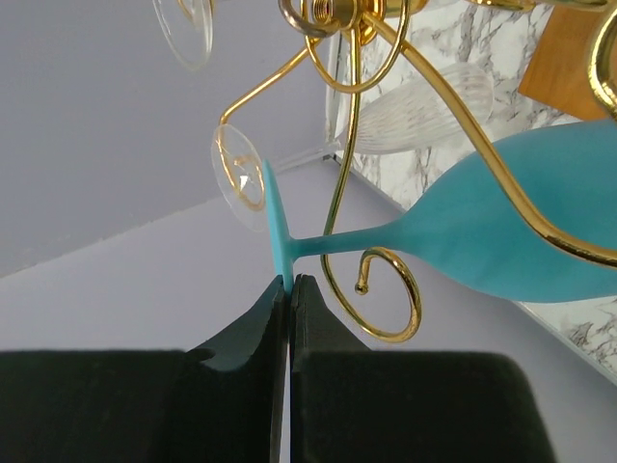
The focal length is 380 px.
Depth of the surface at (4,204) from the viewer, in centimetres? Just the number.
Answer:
47.1
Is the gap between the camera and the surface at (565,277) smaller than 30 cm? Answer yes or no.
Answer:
Yes
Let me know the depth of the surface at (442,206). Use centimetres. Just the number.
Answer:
15.1
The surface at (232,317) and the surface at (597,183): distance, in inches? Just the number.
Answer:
17.2
